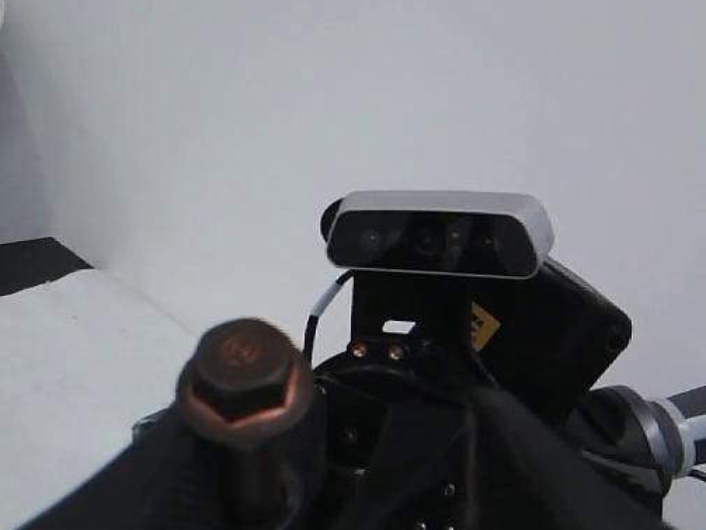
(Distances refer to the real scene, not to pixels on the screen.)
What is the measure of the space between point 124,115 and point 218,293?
199 millimetres

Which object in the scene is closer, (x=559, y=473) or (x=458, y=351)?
(x=559, y=473)

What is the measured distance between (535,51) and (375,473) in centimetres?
47.3

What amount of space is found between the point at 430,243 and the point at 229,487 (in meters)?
0.138

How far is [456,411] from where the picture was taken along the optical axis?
19.2 cm

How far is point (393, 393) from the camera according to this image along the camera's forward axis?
0.204 metres

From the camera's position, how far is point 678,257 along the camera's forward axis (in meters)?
0.558

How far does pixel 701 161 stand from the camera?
1.781 feet

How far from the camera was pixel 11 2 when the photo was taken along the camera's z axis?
687 mm

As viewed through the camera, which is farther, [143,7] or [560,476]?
[143,7]

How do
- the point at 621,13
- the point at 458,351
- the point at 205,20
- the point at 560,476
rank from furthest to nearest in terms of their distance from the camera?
the point at 205,20, the point at 621,13, the point at 458,351, the point at 560,476

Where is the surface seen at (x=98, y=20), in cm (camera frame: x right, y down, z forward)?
(-24.7, -23.8, 66.4)

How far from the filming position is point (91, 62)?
0.675 metres

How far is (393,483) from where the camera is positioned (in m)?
0.170

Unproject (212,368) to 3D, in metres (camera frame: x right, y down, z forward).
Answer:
(-0.020, 0.014, 0.097)

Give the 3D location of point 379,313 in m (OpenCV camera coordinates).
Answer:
(0.010, 0.017, 0.251)

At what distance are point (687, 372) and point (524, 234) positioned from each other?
0.422m

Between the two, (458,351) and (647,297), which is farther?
(647,297)

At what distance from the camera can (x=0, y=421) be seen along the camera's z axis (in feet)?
1.671

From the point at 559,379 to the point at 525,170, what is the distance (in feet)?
1.161

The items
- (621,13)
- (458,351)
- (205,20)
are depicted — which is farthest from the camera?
(205,20)

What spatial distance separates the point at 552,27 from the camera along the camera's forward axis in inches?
21.87
